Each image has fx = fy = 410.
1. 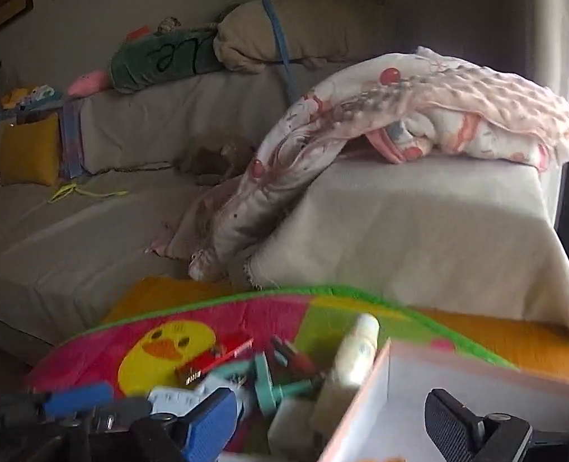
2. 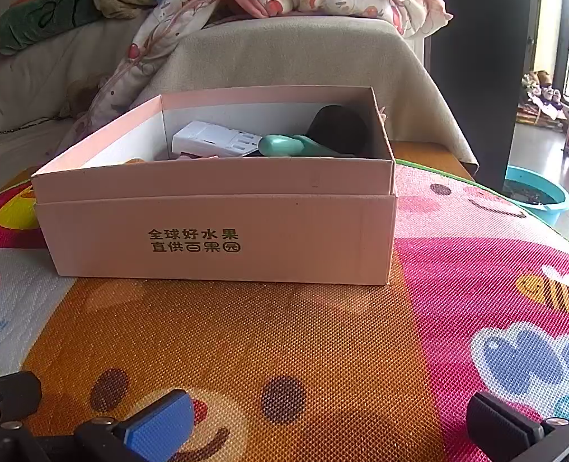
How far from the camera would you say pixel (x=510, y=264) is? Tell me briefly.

0.217 m.

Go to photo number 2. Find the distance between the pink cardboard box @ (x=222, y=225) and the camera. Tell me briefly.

Depth: 0.201 m.

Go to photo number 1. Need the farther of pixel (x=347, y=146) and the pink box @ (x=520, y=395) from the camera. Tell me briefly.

Farther: pixel (x=347, y=146)

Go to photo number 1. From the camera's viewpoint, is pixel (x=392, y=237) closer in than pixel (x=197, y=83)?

yes

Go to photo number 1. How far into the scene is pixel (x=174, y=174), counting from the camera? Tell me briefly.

1.098 m, roughly.

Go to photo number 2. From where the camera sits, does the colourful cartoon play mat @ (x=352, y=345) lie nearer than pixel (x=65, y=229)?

yes

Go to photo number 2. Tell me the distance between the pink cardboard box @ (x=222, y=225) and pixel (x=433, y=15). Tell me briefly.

Estimated: 0.524 m.

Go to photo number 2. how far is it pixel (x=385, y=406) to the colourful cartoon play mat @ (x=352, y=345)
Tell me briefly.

Approximately 0.036 m.

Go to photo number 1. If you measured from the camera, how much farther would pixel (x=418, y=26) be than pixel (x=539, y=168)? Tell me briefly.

About 0.545 m further away.

